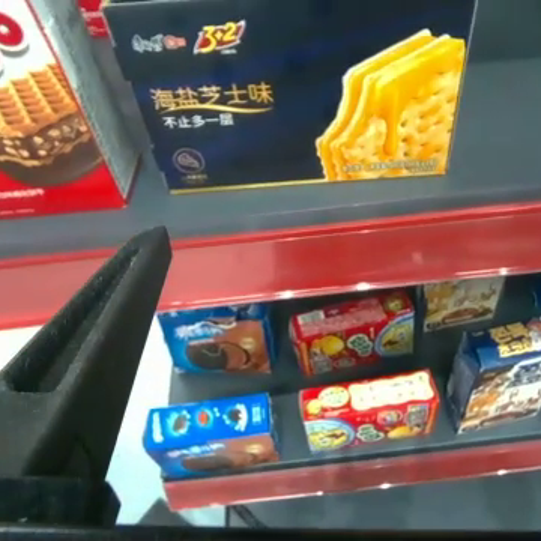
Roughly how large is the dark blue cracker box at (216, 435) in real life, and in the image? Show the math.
Actual size ≈ 13.4 cm
Edges: (145, 446), (272, 428)
Apparent size = sqrt((272 - 145)^2 + (446 - 428)^2) = 128 px
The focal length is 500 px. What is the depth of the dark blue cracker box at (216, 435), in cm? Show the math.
Distance = focal length * actual size / apparent size = 500 * 13.4 / 128 = 52.3 cm
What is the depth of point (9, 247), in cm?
27.2
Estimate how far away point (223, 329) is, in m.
0.599
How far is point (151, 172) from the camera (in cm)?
29.3
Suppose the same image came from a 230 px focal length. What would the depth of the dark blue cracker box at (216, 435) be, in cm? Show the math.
Distance = focal length * actual size / apparent size = 230 * 13.4 / 128 = 24.1 cm
